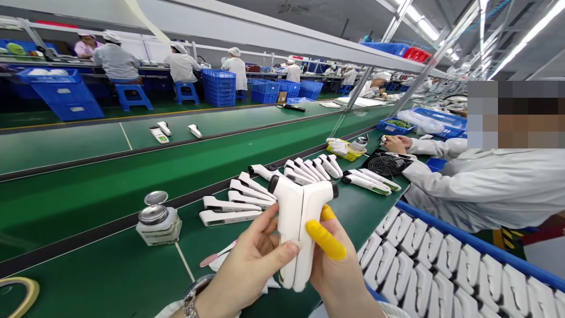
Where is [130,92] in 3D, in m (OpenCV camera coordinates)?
(-2.485, -1.436, 2.411)

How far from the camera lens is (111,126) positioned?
0.707m

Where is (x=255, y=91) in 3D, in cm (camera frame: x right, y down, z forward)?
(-62.5, -205.0, 362.5)

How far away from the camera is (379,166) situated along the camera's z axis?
2.175 feet

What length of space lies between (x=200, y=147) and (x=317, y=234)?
65.0cm

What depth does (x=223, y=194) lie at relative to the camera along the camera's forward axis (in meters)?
0.449

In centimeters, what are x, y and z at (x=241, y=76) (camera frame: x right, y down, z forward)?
(-80.7, -215.5, 305.6)

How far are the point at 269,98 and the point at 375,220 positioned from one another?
3932 millimetres

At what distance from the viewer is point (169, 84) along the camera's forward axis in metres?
3.704

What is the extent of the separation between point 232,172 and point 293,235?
391mm

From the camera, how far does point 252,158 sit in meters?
0.623

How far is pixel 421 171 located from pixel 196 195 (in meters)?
0.792

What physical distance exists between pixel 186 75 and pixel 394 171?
3353 mm

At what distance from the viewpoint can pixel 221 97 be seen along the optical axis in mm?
2891

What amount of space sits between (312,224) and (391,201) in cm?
51.1

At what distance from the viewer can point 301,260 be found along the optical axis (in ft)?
0.602

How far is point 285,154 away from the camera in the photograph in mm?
682

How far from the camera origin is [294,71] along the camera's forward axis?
152.46 inches
